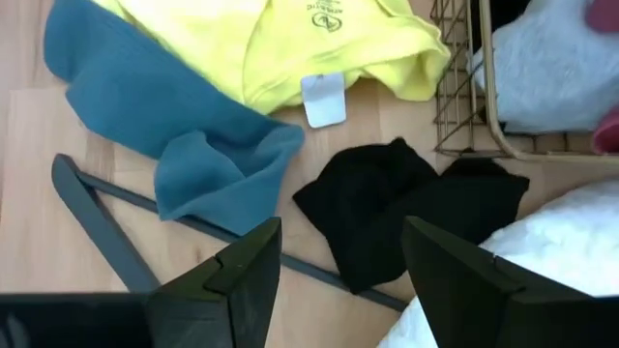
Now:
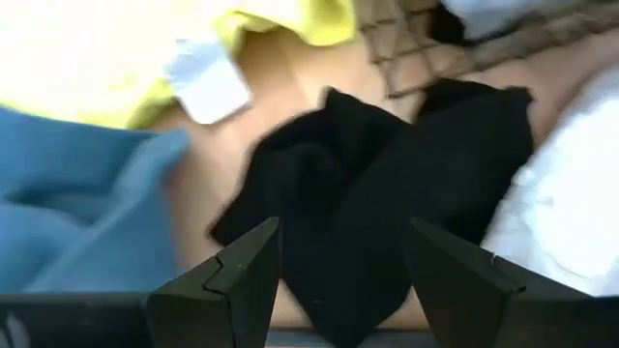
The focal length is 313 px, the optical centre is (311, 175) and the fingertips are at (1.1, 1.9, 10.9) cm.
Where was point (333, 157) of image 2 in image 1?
[387, 181]
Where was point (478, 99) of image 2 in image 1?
[491, 177]
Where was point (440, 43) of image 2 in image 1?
[485, 125]
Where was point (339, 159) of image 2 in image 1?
[391, 184]
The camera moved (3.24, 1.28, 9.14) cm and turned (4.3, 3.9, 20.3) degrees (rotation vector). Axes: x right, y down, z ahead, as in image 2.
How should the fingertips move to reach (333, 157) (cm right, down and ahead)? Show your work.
Match in image 1: (387, 181)
Lens distortion: small
Without the rotation = (387, 181) rotated by (-4.3, -3.9, -20.3) degrees = (367, 181)
Disparity in x = 367 - 333 = 34 px
Pixels from centre = 367 - 311 = 56 px
Depth = (focal length · move right - pixels from centre · move ahead) / disparity = (313 · 3.24 - 56 · 9.14) / 34 = (1014.12 - 511.84) / 34 = 502.28 / 34 = 14.8 cm
Right of the camera = (x - centre x) · depth / focal length = (333 - 311) · 14.8 / 313 = 1.0 cm
Down from the camera = (y - centre y) · depth / focal length = (157 - 175) · 14.8 / 313 = -0.9 cm
From the fingertips = (right, down, depth) - fingertips = (1.0, -0.9, 14.8) - (1.1, 1.9, 10.9) = (-0.1, -2.8, 3.9) cm
Is that point where the fingertips would close? no
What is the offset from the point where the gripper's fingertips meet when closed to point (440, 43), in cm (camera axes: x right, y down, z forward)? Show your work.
Match in image 1: (485, 125)
Lens distortion: small
Without the rotation = (485, 125) rotated by (-4.3, -3.9, -20.3) degrees = (434, 99)
Disparity in y = 99 - 43 = 56 px
Pixels from centre = 99 - 175 = -76 px
Depth = (focal length · move down - pixels from centre · move ahead) / disparity = (313 · 1.28 - (-76) · 9.14) / 56 = (400.64 - (-694.64)) / 56 = 1095.28 / 56 = 19.6 cm
Right of the camera ≈ 8.2 cm
Down from the camera ≈ -8.4 cm
From the fingertips = (right, down, depth) - fingertips = (8.2, -8.4, 19.6) - (1.1, 1.9, 10.9) = (7.1, -10.3, 8.7) cm
Is that point where the fingertips would close? no
